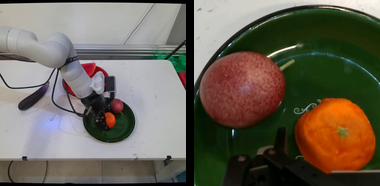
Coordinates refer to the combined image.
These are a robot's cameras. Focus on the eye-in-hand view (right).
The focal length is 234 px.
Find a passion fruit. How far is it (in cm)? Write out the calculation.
Position in the image: (242, 88)
Edges: (204, 109), (279, 67)
Span in pixels = √((279 - 204)² + (109 - 67)²) = 86 px
Actual span ≈ 6.6 cm
Distance = focal length · actual span / span in pixels = 234 · 6.6 / 86 = 18.0 cm
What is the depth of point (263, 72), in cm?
17.7
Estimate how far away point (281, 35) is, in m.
0.227
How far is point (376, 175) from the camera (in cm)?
10.6
